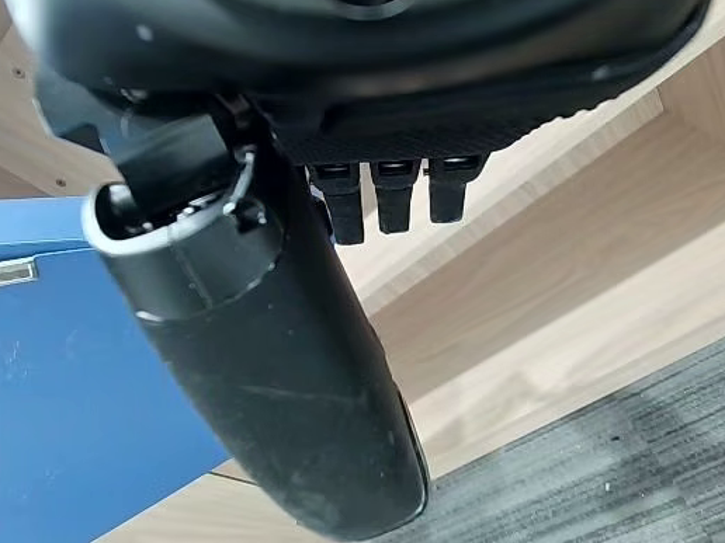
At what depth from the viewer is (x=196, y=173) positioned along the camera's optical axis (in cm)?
6.2

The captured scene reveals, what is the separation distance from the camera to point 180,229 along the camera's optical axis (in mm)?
59

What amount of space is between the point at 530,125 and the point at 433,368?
1.992 feet

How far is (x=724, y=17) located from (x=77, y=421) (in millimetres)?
377

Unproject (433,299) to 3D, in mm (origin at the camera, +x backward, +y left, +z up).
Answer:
(-707, -117, -46)

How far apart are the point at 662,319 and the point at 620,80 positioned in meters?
0.517

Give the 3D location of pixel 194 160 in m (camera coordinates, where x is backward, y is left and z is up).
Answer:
(-0.060, 0.024, 0.016)

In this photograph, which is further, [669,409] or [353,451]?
[669,409]

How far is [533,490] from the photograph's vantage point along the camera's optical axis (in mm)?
539

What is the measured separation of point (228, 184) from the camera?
0.204 feet

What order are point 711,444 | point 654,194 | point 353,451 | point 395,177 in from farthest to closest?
point 654,194 > point 711,444 > point 395,177 > point 353,451

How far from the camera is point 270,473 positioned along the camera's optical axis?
81mm

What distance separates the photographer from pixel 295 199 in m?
0.070

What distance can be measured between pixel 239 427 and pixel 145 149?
49mm

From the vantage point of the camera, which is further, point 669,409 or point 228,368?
point 669,409

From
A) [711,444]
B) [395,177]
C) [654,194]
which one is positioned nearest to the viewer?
[395,177]

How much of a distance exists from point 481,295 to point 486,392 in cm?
14.8

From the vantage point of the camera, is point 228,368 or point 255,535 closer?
point 228,368

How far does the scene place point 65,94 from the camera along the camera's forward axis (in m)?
0.059

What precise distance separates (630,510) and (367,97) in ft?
1.887

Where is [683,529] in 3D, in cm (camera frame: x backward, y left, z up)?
(-43.5, -32.0, -25.8)

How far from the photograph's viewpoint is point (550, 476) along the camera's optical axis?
1.750 ft

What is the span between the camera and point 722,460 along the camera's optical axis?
1.444 feet
